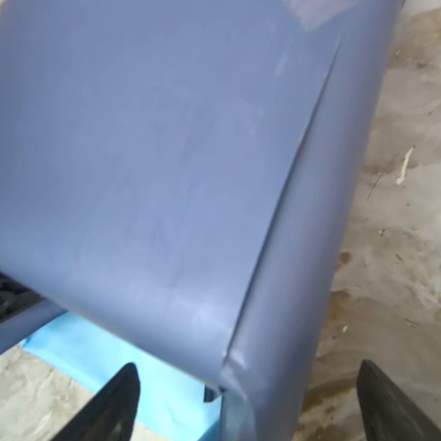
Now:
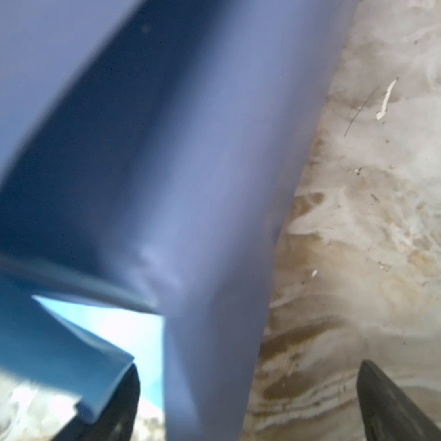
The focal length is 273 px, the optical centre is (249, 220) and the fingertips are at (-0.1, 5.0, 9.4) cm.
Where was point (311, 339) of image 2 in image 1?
[344, 393]
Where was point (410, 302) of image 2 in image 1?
[439, 358]
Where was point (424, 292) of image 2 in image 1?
out of view
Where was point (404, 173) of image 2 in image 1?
[426, 234]
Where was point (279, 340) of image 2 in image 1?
[313, 393]
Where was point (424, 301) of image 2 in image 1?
out of view
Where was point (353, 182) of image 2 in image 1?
[377, 242]
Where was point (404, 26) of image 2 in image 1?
[418, 98]
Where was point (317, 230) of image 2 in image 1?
[345, 287]
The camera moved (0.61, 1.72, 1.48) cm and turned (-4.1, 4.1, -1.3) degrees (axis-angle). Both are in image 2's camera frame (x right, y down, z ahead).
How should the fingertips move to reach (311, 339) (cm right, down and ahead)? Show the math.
Match in image 1: (344, 393)
Lens distortion: small, but non-square pixels can throw off triangulation
Depth ≈ 11.1 cm
Right of the camera ≈ 2.5 cm
Down from the camera ≈ 4.5 cm
From the fingertips = (right, down, depth) − fingertips = (2.5, 4.5, 11.1) − (-0.1, 5.0, 9.4) = (2.6, -0.5, 1.7) cm
Would closing now pinch that exact spot? no
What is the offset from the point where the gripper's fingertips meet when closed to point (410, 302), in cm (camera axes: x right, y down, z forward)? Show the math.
Match in image 1: (439, 358)
Lens distortion: small, but non-square pixels can throw off triangulation
Depth ≈ 10.8 cm
Right of the camera ≈ 6.4 cm
Down from the camera ≈ 3.0 cm
From the fingertips = (right, down, depth) − fingertips = (6.4, 3.0, 10.8) − (-0.1, 5.0, 9.4) = (6.5, -2.0, 1.4) cm
Would closing now pinch that exact spot? no
